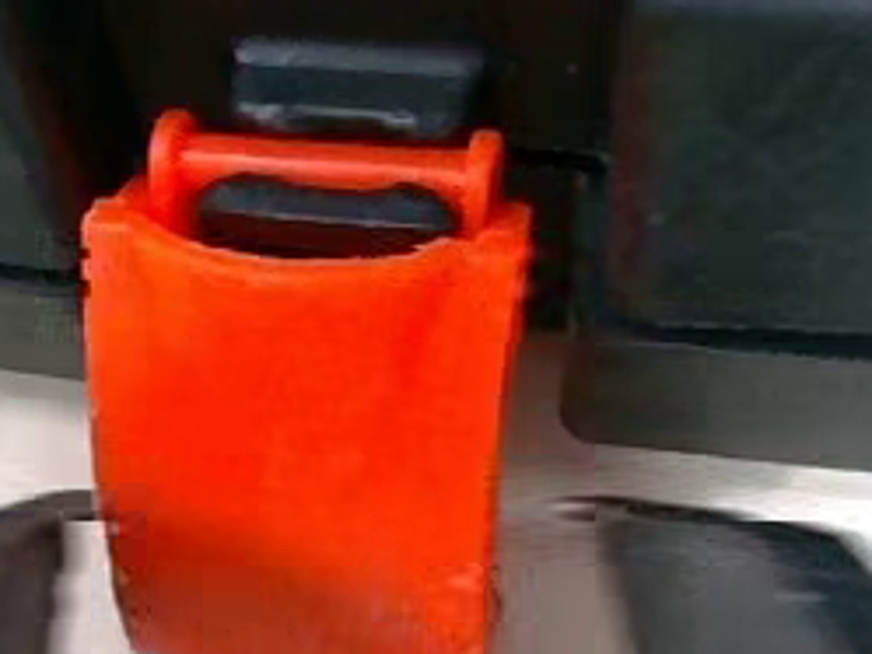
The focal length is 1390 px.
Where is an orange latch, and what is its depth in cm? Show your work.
Pixel: (295, 407)
Edge pixels: (91, 382), (502, 422)
Apparent size = √((502 - 91)² + (422 - 382)²) = 413 px
Actual size ≈ 2.6 cm
Distance from the camera = focal length · actual size / apparent size = 1390 · 2.6 / 413 = 8.8 cm
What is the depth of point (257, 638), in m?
0.100
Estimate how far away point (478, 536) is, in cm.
8.9
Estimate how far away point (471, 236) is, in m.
0.082
